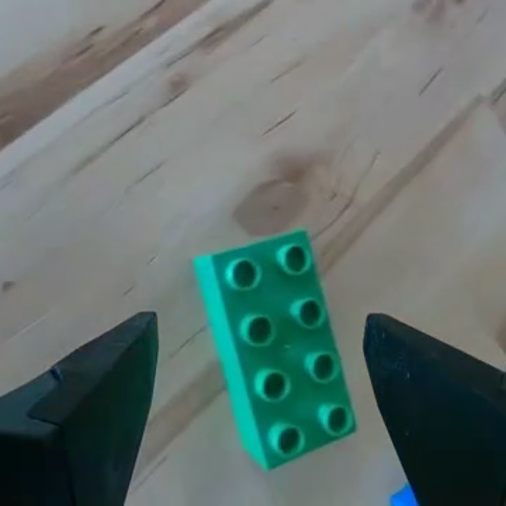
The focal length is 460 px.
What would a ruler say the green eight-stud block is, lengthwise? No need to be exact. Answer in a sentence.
I make the green eight-stud block about 6 cm.

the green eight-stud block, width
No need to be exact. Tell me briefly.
Somewhere near 3 cm.

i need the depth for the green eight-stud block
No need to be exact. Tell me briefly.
Somewhere near 13 cm.

